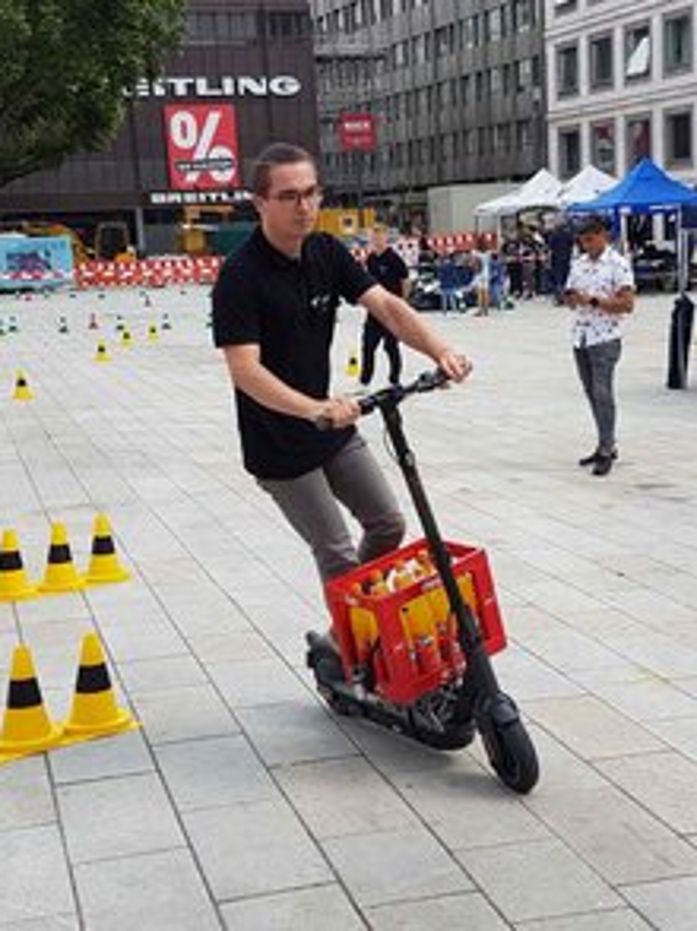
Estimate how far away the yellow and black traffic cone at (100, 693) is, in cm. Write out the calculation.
Opposite edges: (84, 633), (123, 732)
Real span ~ 38.0 cm
Span in pixels = sqrt((123 - 84)**2 + (732 - 633)**2) = 106 px
Focal length ~ 1510 px
Distance from the camera = focal length * real span / span in pixels = 1510 * 38.0 / 106 = 541.3 cm
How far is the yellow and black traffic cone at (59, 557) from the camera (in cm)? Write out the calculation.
Opposite edges: (60, 521), (47, 592)
Real span ~ 36.9 cm
Span in pixels = sqrt((60 - 47)**2 + (592 - 521)**2) = 72 px
Distance from the camera = focal length * real span / span in pixels = 1510 * 36.9 / 72 = 773.9 cm
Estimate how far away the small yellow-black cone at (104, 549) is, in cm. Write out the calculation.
Opposite edges: (104, 513), (104, 584)
Real span ~ 36.9 cm
Span in pixels = 584 - 513 = 71 px
Distance from the camera = focal length * real span / span in pixels = 1510 * 36.9 / 71 = 784.8 cm
